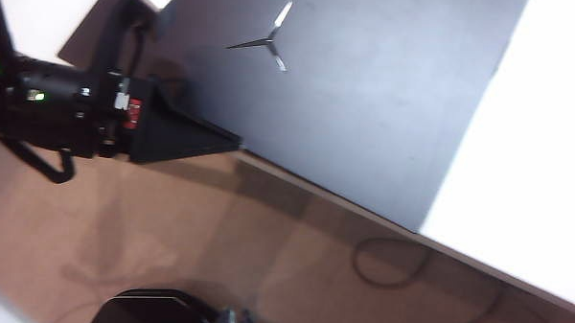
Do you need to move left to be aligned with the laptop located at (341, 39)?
nope
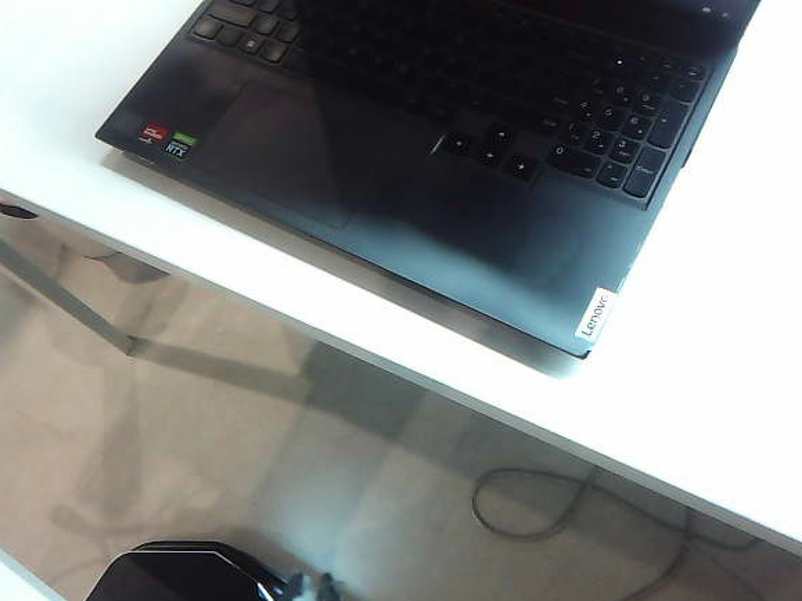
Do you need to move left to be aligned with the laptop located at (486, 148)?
nope
